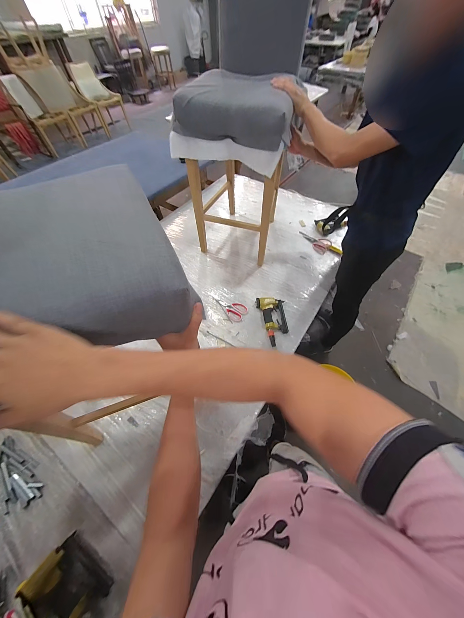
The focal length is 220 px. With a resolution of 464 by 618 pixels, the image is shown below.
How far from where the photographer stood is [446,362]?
1.532 m

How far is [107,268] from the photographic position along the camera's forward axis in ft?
0.991

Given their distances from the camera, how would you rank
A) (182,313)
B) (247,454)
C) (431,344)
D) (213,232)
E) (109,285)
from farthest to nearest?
(431,344), (213,232), (247,454), (182,313), (109,285)

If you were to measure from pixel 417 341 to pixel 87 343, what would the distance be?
207.3 cm

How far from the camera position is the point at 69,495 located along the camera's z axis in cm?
68.8

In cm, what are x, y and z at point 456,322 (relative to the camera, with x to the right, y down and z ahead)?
(176.8, 10.3, 170.7)

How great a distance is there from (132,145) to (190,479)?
216.9 centimetres

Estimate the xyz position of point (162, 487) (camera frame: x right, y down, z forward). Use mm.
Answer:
(-103, 264, 321)

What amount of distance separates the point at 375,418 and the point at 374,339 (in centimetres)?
169.1

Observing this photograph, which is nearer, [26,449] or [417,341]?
[26,449]

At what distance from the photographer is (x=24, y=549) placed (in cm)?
61.7

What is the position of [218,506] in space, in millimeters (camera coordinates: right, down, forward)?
(-62, 933, 1026)

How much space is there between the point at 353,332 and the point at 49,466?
5.938 feet

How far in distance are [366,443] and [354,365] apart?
1.551 meters

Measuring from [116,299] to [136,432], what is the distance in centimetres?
71.8

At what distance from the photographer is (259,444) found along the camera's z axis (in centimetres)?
80.2

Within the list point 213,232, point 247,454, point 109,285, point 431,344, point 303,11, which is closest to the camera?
point 109,285

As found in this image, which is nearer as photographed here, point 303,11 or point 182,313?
point 182,313

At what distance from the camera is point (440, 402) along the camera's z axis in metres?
1.393

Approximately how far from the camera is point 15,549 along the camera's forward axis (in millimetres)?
614

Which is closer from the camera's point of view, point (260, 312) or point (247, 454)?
point (260, 312)

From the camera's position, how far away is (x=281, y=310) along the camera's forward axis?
41.73 inches

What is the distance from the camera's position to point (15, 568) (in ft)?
1.954
